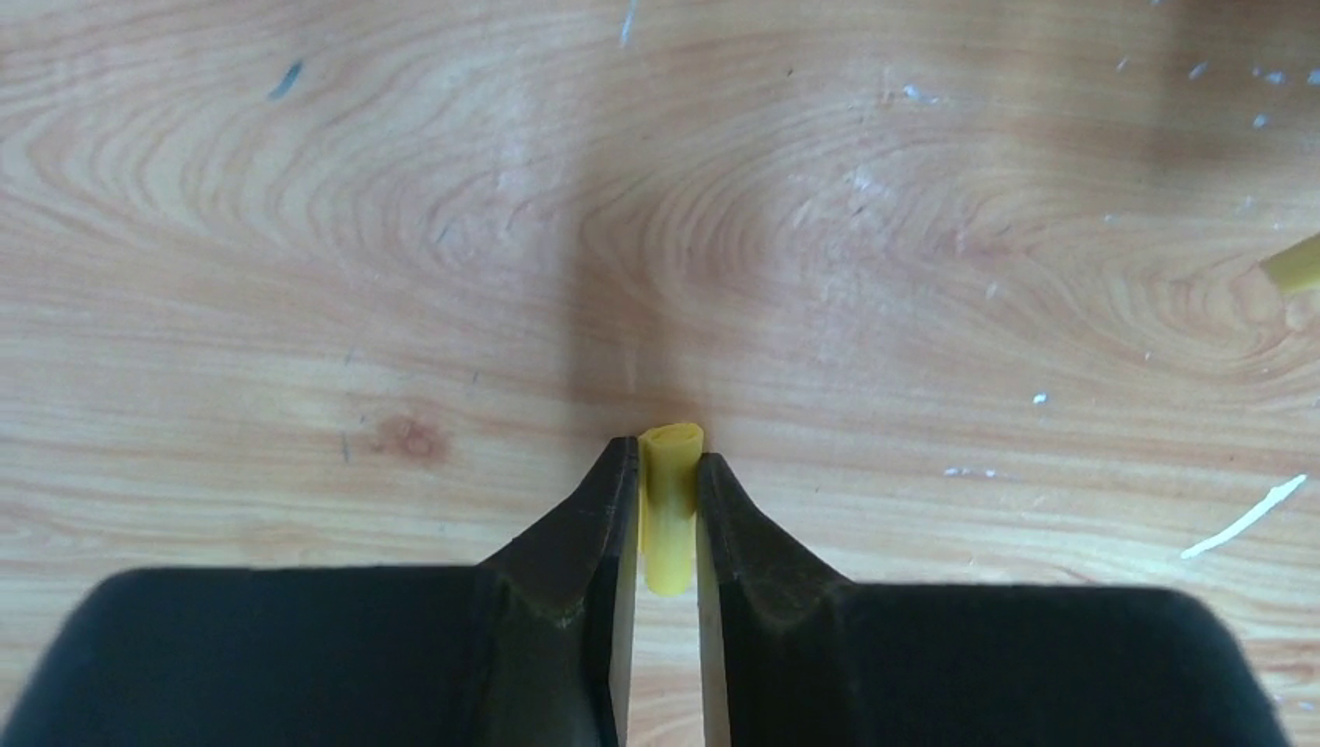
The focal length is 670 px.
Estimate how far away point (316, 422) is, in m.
0.148
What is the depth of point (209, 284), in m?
0.133
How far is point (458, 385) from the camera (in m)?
0.145
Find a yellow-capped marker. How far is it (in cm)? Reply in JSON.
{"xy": [671, 442], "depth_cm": 14.4}
